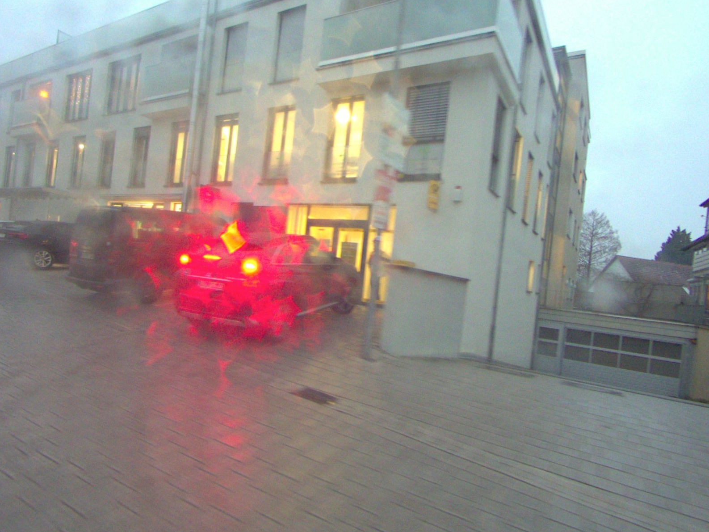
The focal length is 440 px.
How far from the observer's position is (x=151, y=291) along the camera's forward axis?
913 centimetres

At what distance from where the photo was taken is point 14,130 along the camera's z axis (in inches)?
897

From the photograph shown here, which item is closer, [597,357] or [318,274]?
[318,274]

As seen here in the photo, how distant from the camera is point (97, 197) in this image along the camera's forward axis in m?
19.4

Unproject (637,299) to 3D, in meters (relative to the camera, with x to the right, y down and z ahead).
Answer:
(14.91, 1.72, 24.12)

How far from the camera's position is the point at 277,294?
264 inches

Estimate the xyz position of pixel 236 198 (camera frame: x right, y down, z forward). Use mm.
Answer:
(-4069, -2229, 14996)

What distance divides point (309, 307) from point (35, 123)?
867 inches

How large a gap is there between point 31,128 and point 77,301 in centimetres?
1839

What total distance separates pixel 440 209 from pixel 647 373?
14.1 metres

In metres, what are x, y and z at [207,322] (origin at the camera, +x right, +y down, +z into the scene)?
(-2.22, 0.81, 6.50)

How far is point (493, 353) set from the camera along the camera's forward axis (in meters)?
13.3

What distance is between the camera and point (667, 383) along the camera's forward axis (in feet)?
62.0

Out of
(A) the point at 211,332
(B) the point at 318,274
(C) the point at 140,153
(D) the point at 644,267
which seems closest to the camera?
(A) the point at 211,332

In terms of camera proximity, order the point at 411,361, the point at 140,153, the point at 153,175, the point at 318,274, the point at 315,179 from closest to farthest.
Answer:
the point at 411,361, the point at 318,274, the point at 315,179, the point at 153,175, the point at 140,153

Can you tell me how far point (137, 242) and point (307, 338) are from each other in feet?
14.0

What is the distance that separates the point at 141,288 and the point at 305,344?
13.6 feet

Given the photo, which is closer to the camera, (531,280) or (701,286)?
(531,280)

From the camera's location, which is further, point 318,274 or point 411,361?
point 318,274

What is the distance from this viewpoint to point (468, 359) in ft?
35.5

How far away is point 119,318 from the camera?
25.4ft

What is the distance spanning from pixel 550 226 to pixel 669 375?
8972mm

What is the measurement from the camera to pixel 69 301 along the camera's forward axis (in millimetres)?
8787
